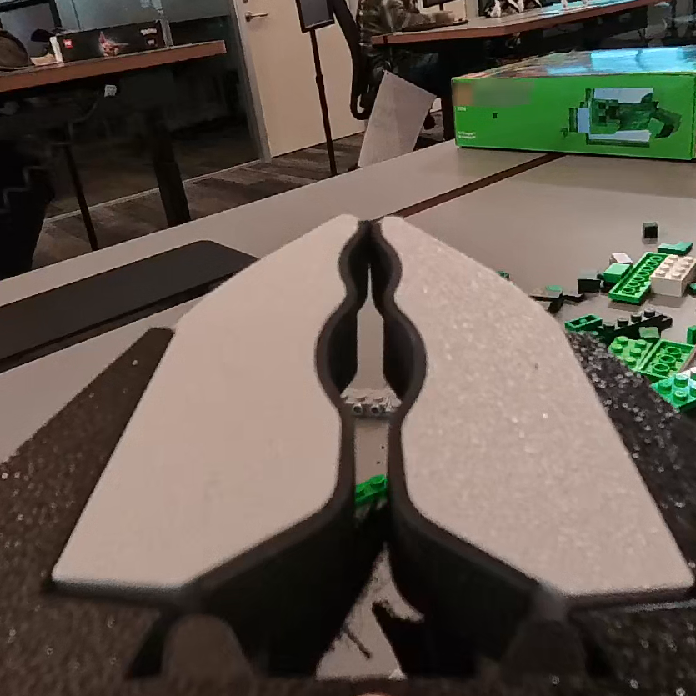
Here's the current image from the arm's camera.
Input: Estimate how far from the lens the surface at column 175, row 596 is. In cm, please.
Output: 6.7
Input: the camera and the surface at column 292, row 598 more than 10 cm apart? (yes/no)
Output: No.
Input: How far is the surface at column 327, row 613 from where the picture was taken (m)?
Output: 0.202
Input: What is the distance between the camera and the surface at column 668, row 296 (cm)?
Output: 35.1
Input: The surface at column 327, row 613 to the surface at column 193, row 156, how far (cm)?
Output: 434.6
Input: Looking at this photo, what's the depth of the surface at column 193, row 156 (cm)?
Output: 421.5
